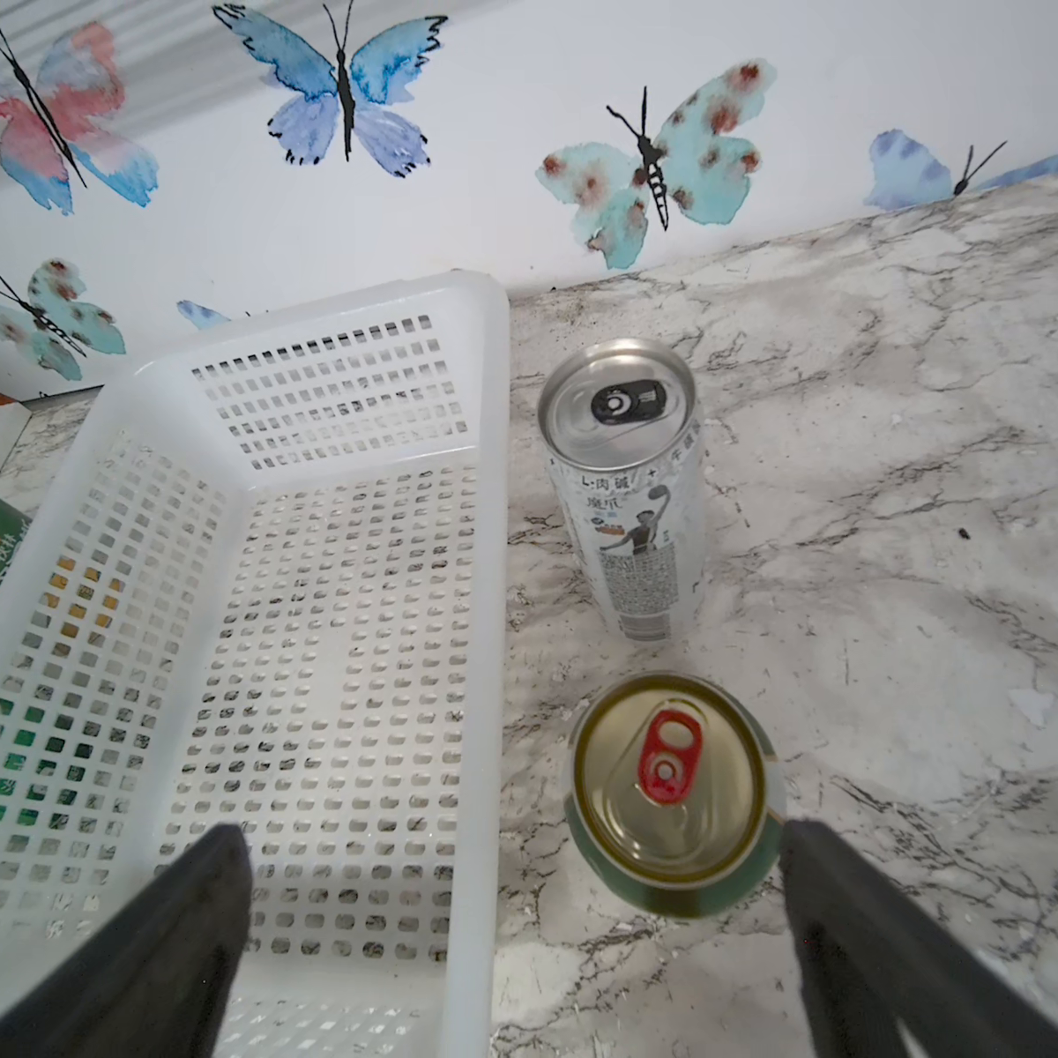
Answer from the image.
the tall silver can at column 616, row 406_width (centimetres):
5
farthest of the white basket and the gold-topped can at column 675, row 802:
white basket
